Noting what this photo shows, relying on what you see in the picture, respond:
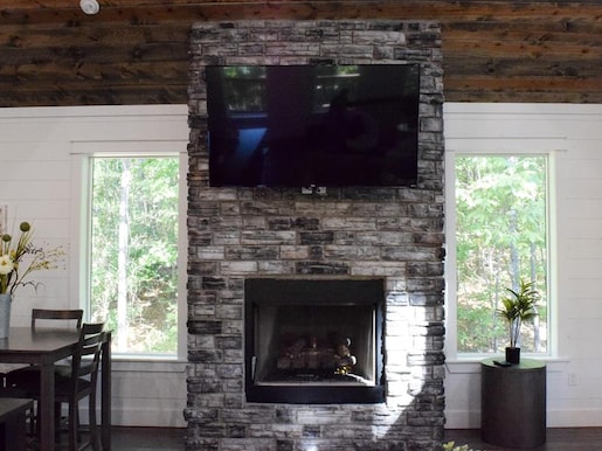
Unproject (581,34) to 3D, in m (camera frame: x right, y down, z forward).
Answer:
(2.14, -1.46, 3.95)

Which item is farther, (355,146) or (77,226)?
(77,226)

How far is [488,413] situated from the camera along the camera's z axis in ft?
12.7

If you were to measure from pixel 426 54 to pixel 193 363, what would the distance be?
2835mm

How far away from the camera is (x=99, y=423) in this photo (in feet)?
13.9

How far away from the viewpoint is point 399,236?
12.5 feet

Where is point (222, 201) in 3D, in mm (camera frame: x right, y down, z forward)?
(-575, -176, 3890)

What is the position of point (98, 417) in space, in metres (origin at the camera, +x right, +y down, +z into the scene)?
(-1.64, 1.57, 4.32)

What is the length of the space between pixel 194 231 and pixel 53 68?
1.83 metres

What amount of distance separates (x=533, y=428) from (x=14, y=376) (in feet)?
11.9

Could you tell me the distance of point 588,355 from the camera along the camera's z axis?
4288mm

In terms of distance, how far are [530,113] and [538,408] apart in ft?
7.71

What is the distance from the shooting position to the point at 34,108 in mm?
4583

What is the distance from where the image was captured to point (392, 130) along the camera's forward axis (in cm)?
370

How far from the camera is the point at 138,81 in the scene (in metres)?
4.33

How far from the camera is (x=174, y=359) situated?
4.39m

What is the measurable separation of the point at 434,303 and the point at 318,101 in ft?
5.46

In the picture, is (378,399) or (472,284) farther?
(472,284)

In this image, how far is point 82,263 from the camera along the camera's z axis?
452 centimetres

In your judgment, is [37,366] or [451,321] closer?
[37,366]

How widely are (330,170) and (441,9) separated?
144 centimetres
